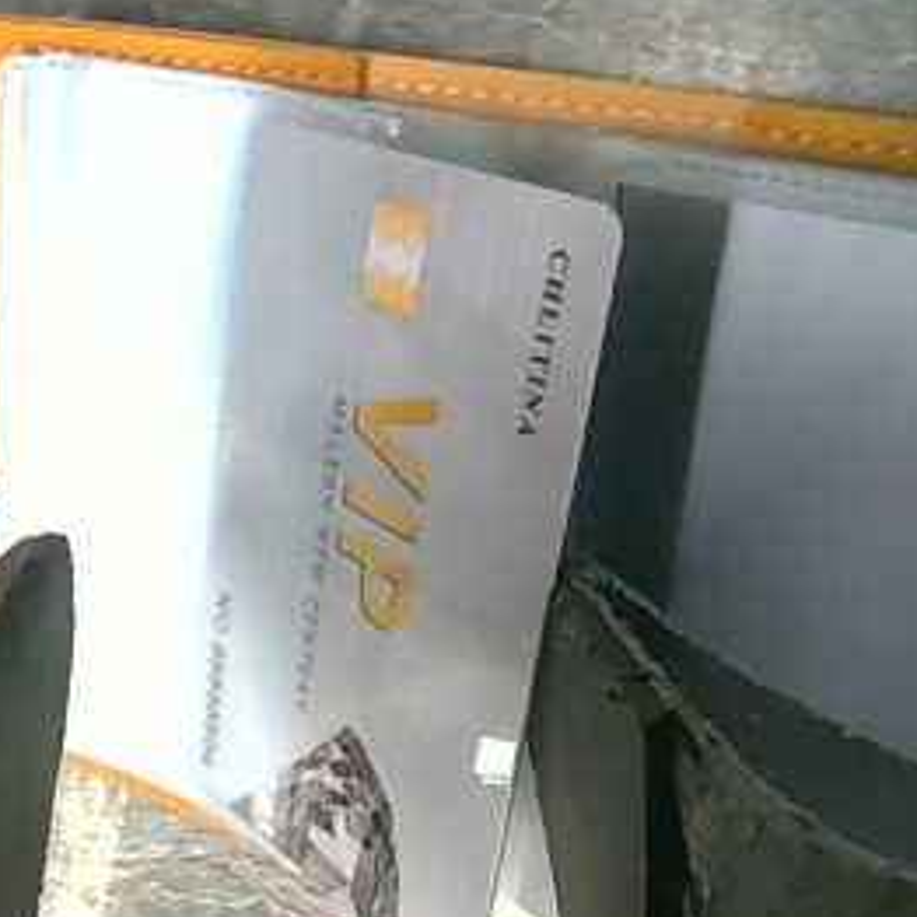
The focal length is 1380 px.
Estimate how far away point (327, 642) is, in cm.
15.8
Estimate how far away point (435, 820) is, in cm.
14.8
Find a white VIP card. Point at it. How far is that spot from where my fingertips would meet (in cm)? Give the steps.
Where the fingertips would meet: at (292, 573), depth ~ 14.9 cm
White VIP card: at (299, 351), depth ~ 15.5 cm
Forward = object depth - fingertip depth = 15.5 - 14.9 = 0.6 cm
Right of the fingertips ~ 0.1 cm
Down from the fingertips ~ -2.4 cm
Straight-line distance = sqrt(forward**2 + right**2 + down**2) = sqrt(0.6**2 + 0.1**2 + (-2.4)**2) = 2.5 cm
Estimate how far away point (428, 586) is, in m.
0.15
